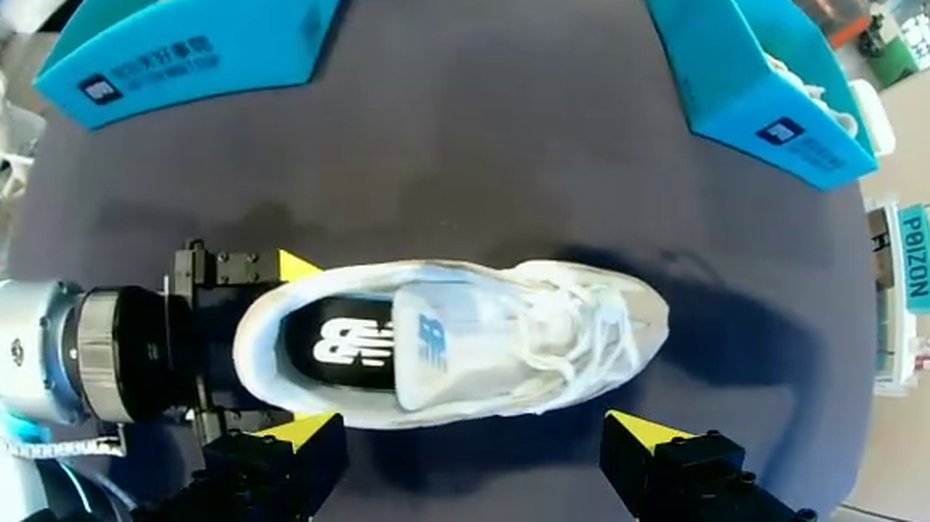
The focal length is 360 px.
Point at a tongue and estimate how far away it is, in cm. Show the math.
Pixel: (458, 335)
Opposite edges: (395, 350), (519, 331)
Size in the image = √((519 − 395)² + (350 − 331)²) = 125 px
True size ≈ 6.3 cm
Distance = focal length × true size ÷ size in the image = 360 × 6.3 ÷ 125 = 18.1 cm
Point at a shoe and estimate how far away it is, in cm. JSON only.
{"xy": [408, 344], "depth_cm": 16.3}
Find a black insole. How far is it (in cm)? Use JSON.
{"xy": [340, 335], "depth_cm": 20.6}
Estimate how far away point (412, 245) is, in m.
0.269
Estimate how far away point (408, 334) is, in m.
0.163
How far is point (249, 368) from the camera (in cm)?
13.2
